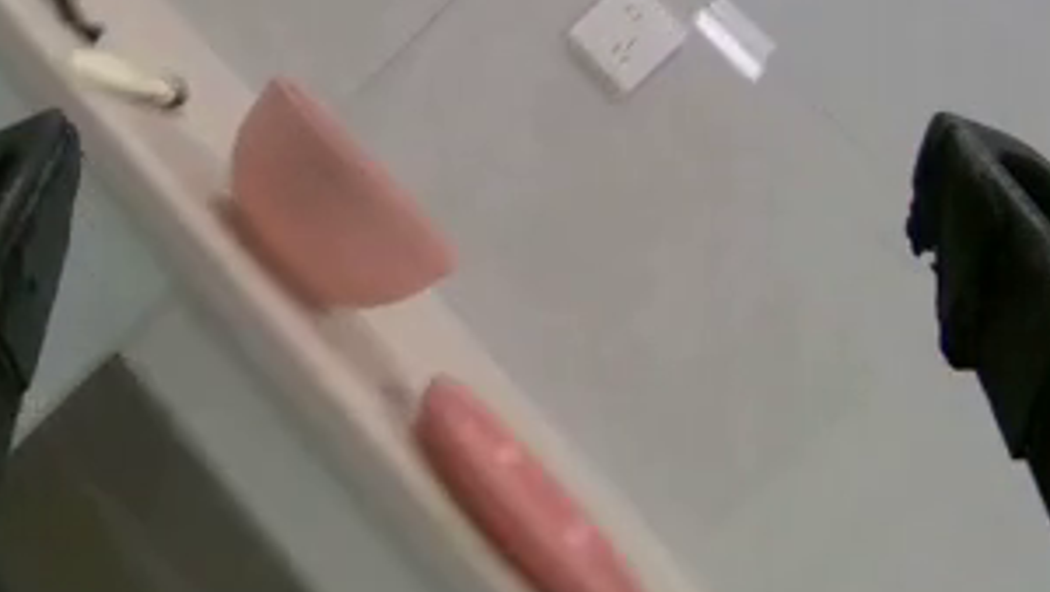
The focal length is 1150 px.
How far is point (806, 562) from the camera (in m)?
1.000
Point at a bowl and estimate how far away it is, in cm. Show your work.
Position in the image: (334, 225)
Edge pixels: (242, 129), (401, 296)
Span in pixels = √((401 − 242)² + (296 − 129)²) = 231 px
True span ≈ 11.9 cm
Distance from the camera = focal length × true span / span in pixels = 1150 × 11.9 / 231 = 59.2 cm
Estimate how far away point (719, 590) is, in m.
1.012
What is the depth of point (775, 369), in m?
1.031
